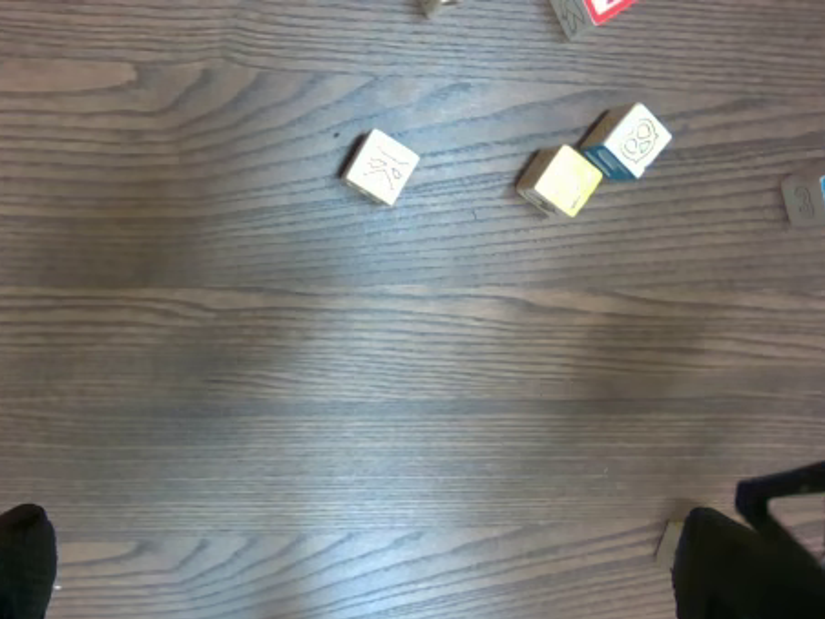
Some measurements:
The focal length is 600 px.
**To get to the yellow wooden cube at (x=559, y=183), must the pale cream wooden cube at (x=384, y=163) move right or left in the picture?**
right

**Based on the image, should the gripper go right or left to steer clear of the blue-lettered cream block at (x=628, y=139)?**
left

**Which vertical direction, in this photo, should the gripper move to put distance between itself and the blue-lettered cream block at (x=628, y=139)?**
down

